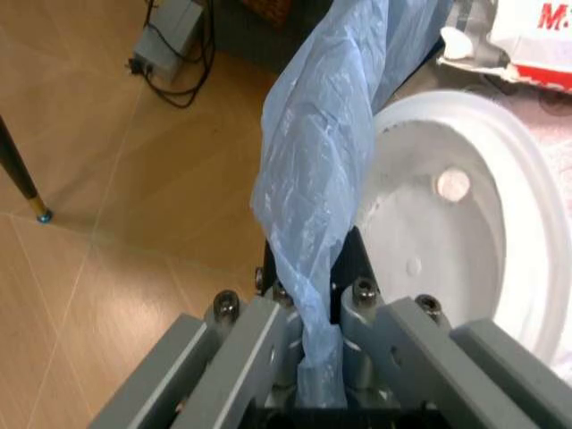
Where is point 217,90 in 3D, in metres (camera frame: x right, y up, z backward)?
(-0.235, 0.329, -1.018)

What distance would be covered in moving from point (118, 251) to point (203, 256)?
0.23m

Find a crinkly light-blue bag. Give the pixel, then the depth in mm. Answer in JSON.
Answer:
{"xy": [313, 161], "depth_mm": 88}

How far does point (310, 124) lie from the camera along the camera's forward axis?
0.295ft

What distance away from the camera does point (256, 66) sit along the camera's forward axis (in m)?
1.08

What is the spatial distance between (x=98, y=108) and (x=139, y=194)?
10.08 inches

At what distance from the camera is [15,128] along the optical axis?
0.83 meters

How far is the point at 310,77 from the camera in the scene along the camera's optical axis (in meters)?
0.10

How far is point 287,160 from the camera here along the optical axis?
9.2cm

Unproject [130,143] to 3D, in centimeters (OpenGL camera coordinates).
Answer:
(-47.7, 16.9, -89.8)

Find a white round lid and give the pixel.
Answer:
[457, 241]

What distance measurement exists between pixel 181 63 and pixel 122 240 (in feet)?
1.62

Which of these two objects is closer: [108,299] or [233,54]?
[108,299]

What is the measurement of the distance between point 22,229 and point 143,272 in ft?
1.05

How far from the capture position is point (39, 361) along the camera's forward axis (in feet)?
2.31

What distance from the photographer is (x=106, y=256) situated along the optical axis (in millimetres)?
799

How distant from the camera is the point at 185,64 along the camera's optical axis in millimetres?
1014

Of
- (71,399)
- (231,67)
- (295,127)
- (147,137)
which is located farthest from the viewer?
(231,67)

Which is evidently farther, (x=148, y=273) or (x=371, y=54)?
(x=148, y=273)
